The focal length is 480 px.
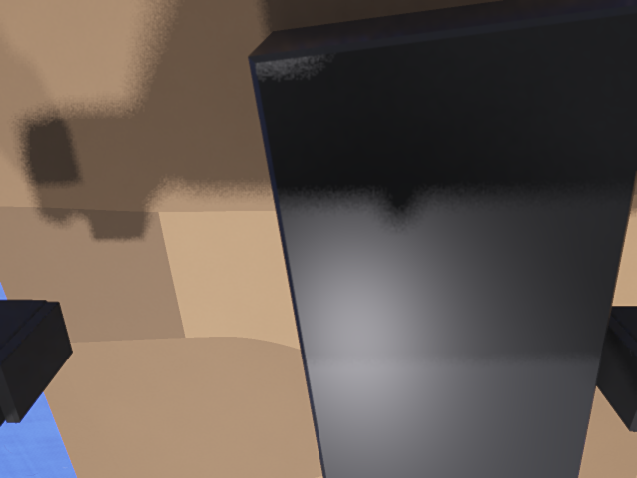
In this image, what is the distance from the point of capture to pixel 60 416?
5.67 inches

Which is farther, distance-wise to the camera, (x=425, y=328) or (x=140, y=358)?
(x=140, y=358)

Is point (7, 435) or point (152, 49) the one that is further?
point (7, 435)

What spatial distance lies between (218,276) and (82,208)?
1.41 inches

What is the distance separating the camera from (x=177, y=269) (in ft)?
0.397

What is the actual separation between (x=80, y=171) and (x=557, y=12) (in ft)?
0.323

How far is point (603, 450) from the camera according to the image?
0.155 meters

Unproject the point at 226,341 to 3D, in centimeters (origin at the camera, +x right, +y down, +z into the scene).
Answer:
(-2.5, 2.8, 13.2)

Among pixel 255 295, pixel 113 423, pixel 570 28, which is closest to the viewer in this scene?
pixel 570 28

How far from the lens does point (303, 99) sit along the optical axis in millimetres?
59

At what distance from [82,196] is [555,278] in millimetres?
101

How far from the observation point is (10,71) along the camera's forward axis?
99mm

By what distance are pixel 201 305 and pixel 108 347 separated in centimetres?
3.0

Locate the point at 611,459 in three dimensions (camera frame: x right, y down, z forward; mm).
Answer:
(96, 72, 157)

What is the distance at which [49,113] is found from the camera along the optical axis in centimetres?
10.3

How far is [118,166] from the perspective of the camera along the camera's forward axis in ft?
0.356

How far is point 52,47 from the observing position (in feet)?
0.317
